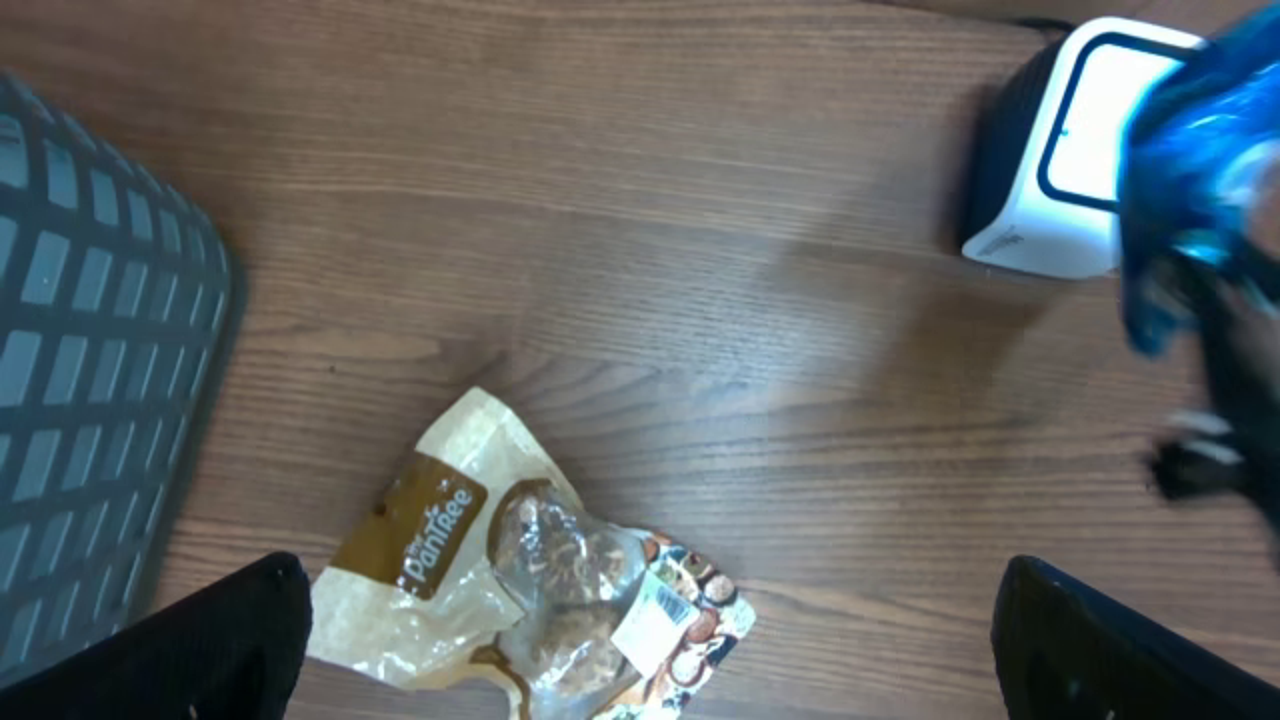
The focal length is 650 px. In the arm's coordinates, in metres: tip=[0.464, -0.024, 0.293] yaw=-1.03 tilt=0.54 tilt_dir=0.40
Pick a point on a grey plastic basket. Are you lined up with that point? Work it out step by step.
Grey plastic basket: at (123, 307)
Where the gripper would land: (601, 457)
Error right in the picture ≈ -0.206 m
Error up in the picture ≈ 0.069 m
Picture right, in the arm's axes = (cos(yaw), sin(yaw)) = (cos(-1.03), sin(-1.03)) = (0.515, -0.857)
Picture up, in the arm's axes = (-sin(yaw), cos(yaw)) = (0.857, 0.515)
Move = error right × picture right + error up × picture up = -0.206 × (0.515, -0.857) + 0.069 × (0.857, 0.515) = (-0.047, 0.212) m
New position = tip + move = (0.464, -0.024) + (-0.047, 0.212) = (0.417, 0.188) m
Length of the move = √((-0.047)² + 0.212²) = 0.217 m
Lined up (within 0.02 m)? 0.217 ≥ 0.02, so no
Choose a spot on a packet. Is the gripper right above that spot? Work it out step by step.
Packet: at (483, 583)
Where the gripper would land: (601, 457)
Error right in the picture ≈ -0.064 m
Error up in the picture ≈ -0.066 m
Picture right, in the arm's axes = (cos(yaw), sin(yaw)) = (cos(-1.03), sin(-1.03)) = (0.515, -0.857)
Picture up, in the arm's axes = (-sin(yaw), cos(yaw)) = (0.857, 0.515)
Move = error right × picture right + error up × picture up = -0.064 × (0.515, -0.857) + (-0.066) × (0.857, 0.515) = (-0.090, 0.021) m
New position = tip + move = (0.464, -0.024) + (-0.090, 0.021) = (0.374, -0.003) m
Length of the move = √((-0.090)² + 0.021²) = 0.092 m
Lined up (within 0.02 m)? 0.092 ≥ 0.02, so no
